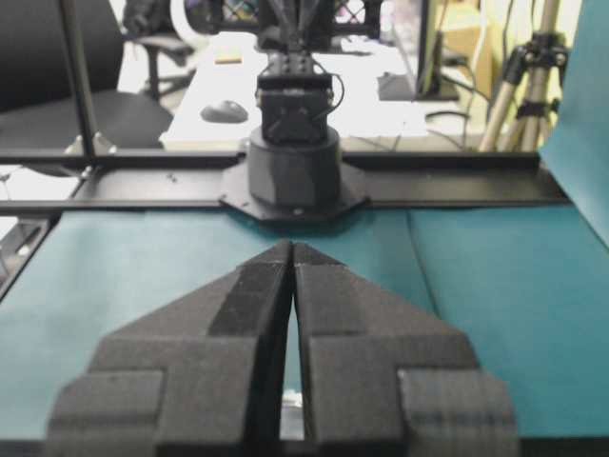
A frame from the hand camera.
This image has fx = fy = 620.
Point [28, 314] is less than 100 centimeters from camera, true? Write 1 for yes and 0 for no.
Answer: 1
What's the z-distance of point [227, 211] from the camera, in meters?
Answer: Approximately 0.71 meters
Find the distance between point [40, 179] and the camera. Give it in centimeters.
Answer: Approximately 84 centimeters
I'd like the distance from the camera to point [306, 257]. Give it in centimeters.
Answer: Approximately 14 centimeters
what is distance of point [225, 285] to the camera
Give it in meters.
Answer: Approximately 0.12 meters
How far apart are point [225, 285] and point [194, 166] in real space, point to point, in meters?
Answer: Approximately 0.72 meters
